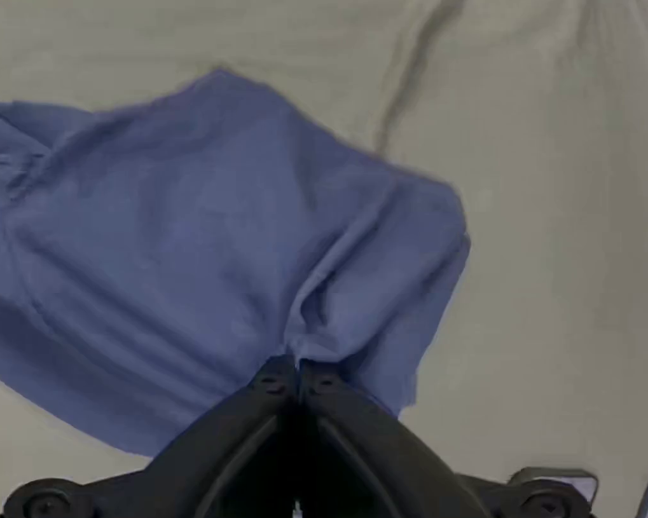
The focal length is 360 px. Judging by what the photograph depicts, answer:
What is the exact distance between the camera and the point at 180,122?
18.0cm

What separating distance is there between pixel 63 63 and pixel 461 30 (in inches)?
12.96

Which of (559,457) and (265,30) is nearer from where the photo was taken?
(559,457)

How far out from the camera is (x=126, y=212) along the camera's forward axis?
6.43 inches

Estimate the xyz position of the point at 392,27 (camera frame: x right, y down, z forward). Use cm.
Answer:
(5.6, -17.6, 23.8)

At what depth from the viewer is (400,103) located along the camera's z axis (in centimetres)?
22.1

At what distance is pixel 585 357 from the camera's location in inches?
7.67

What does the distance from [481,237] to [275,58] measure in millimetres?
181

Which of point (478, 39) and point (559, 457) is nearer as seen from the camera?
point (559, 457)

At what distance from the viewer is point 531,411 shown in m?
0.185

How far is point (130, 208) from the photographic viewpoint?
165 mm

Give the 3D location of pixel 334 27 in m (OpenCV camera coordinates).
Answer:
(0.010, -0.171, 0.232)

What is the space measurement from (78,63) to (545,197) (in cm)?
36.1

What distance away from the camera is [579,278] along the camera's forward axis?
0.207 meters

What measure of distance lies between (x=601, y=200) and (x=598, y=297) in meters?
0.075

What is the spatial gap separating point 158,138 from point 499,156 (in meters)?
0.215

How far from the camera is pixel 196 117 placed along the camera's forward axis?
0.181m

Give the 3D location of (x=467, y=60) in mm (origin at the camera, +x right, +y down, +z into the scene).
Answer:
(114, -149, 237)

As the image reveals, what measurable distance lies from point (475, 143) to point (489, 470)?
20.3 cm

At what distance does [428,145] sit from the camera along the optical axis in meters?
0.216
